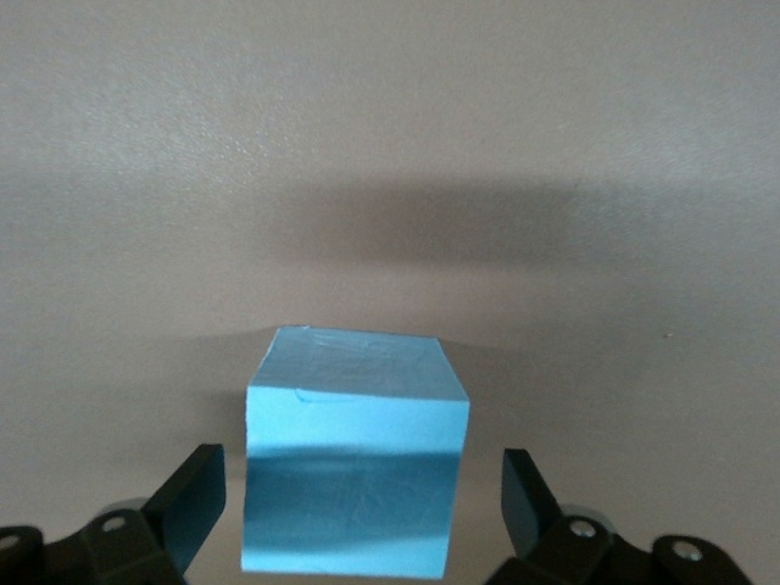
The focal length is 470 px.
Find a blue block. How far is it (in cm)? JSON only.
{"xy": [358, 413], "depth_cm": 12.1}
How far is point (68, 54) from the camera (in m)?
0.16
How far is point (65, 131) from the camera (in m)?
0.16
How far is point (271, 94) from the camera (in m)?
0.16
